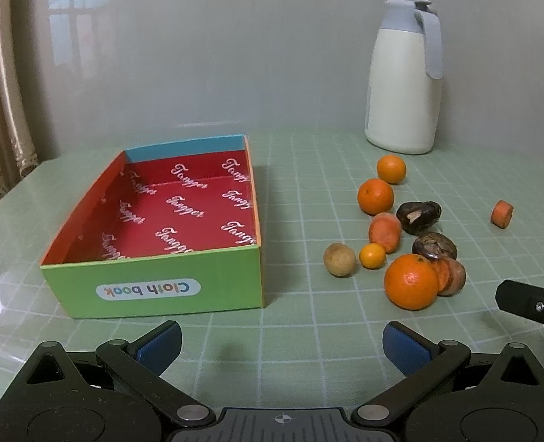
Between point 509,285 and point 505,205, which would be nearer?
point 509,285

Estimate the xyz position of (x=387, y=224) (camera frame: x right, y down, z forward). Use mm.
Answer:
(102, 2, 260)

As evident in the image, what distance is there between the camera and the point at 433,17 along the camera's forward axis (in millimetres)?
325

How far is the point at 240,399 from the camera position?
0.510 ft

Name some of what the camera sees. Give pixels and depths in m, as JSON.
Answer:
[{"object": "open box", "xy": [152, 290], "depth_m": 0.194}, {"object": "white thermos jug", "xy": [405, 78], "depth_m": 0.404}, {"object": "brown round fruit", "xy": [339, 259], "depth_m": 0.233}, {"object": "green checked cloth", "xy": [308, 336], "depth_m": 0.194}]

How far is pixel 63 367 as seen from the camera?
2.60 inches

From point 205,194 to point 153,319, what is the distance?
190 mm

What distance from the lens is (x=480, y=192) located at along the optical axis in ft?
1.203

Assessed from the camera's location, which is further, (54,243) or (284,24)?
(284,24)

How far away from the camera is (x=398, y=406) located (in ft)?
0.187

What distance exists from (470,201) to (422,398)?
37.0cm

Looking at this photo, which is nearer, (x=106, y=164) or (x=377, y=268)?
(x=377, y=268)

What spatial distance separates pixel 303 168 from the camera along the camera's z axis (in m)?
0.423

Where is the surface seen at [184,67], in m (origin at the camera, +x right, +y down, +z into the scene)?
(-0.168, -0.300, 0.527)

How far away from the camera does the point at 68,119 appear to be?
1.887 feet

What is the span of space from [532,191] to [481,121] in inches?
9.18

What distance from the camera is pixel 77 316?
202mm

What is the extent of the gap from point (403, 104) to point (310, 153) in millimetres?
170
